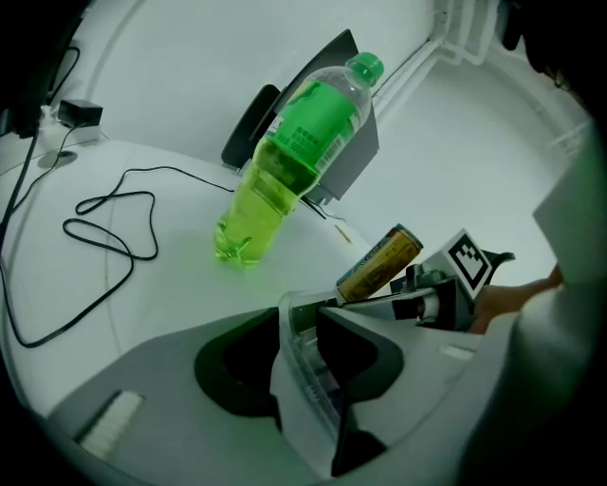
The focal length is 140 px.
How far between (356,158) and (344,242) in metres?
0.382

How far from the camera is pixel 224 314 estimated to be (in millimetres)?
99

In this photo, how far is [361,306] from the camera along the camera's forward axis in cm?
14.0

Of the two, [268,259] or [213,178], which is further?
[213,178]

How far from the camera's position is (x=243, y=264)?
0.482ft

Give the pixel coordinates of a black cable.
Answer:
[96, 229]

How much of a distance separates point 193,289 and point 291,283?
0.371ft

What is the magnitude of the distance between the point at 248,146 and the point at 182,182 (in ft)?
0.749

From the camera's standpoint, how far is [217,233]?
5.14 inches

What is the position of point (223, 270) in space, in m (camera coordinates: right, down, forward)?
(-0.078, 0.028, 0.130)

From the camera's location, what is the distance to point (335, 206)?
45.19 inches

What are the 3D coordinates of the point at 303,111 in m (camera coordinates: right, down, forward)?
(0.000, -0.089, 0.078)

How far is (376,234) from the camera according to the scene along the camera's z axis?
1.035 metres

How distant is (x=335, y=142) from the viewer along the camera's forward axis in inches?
3.63

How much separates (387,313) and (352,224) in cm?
105.1

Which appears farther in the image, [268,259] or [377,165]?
[377,165]

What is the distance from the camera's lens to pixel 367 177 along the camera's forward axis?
994 millimetres

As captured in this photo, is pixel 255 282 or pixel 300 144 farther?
pixel 255 282
